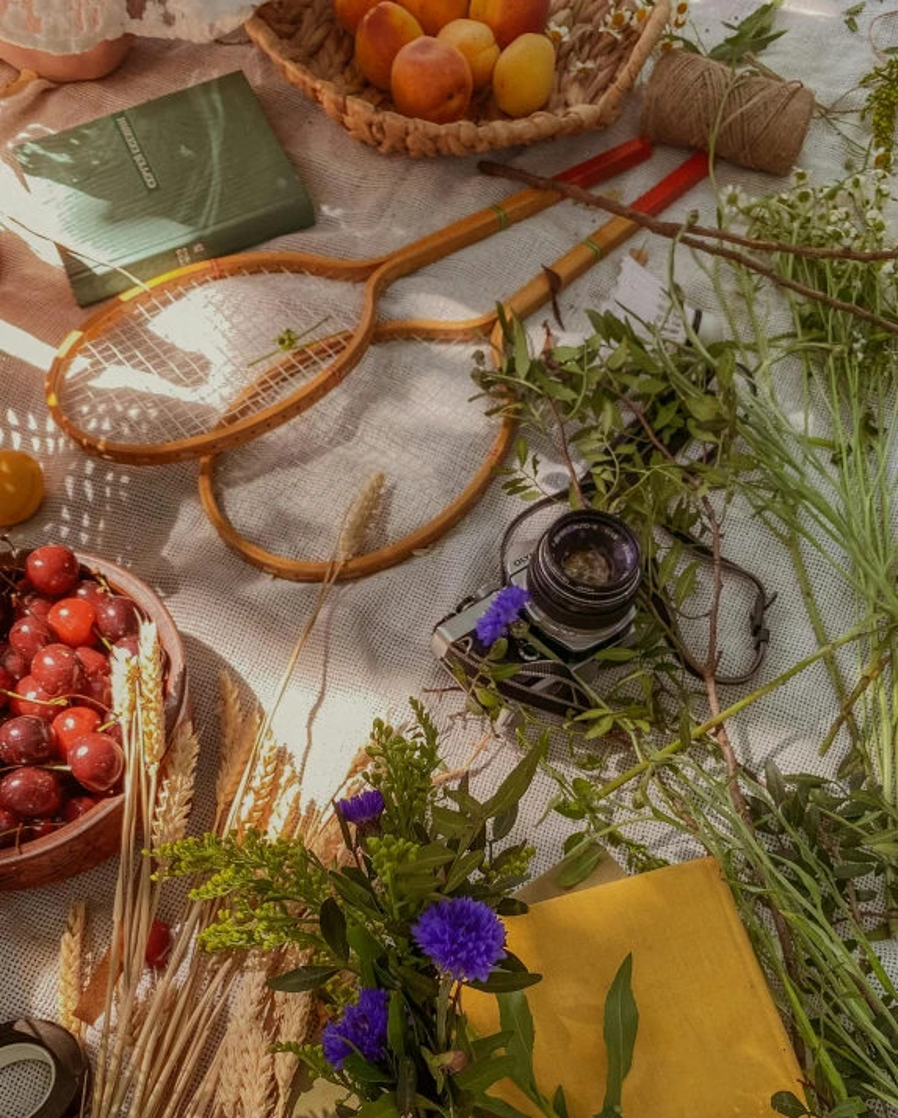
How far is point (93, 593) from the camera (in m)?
0.729
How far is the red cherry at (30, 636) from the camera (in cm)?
71.5
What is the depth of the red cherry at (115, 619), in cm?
70.9
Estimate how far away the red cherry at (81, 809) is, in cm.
67.2
